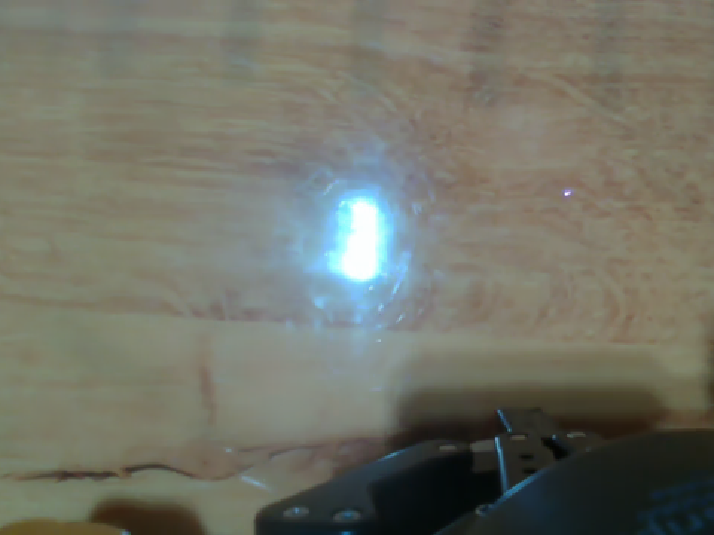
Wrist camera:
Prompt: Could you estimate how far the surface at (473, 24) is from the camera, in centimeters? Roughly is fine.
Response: 25 centimeters

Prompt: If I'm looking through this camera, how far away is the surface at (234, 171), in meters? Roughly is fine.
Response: 0.25 meters

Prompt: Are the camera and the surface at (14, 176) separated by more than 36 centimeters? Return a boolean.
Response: false

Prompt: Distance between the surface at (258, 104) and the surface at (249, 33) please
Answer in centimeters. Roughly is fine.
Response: 3 centimeters

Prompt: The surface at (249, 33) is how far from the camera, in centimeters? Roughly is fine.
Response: 25 centimeters

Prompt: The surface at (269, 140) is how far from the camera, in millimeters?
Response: 248 millimeters

